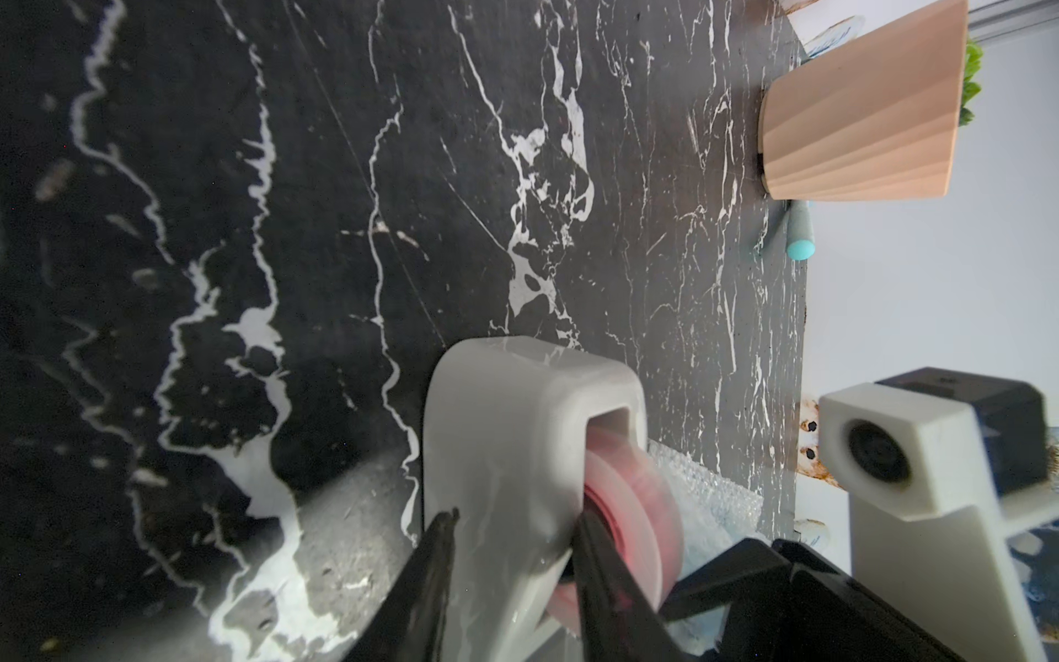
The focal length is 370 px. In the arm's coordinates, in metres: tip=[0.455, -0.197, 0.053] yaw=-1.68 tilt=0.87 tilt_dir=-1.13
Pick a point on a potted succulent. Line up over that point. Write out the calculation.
Potted succulent: pixel (862, 113)
Where the gripper would land: (517, 532)
Offset right in the image ≈ 0.331 m
Offset up in the image ≈ 0.188 m
Image right, in the arm's axes = (cos(yaw), sin(yaw)) = (cos(-1.68), sin(-1.68)) = (-0.109, -0.994)
Image up, in the arm's axes = (-sin(yaw), cos(yaw)) = (0.994, -0.109)
Move = offset right × image right + offset up × image up = 0.331 × (-0.109, -0.994) + 0.188 × (0.994, -0.109) = (0.151, -0.350) m
Target = tip + move = (0.455, -0.197) + (0.151, -0.350) = (0.606, -0.547) m
Distance to move = √(0.151² + (-0.350)²) = 0.381 m
Lined up already (within 0.02 m)? 0.381 ≥ 0.02, so no
